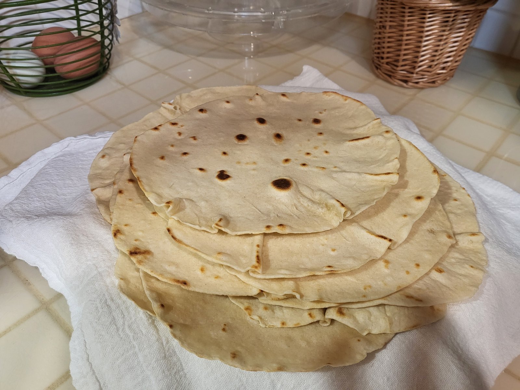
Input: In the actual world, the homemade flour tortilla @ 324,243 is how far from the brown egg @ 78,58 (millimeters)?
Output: 421
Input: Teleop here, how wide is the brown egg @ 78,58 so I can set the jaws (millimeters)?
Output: 42
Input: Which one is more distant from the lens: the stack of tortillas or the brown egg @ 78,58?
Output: brown egg
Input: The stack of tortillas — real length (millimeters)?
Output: 280
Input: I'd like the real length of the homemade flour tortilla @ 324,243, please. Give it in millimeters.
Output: 180
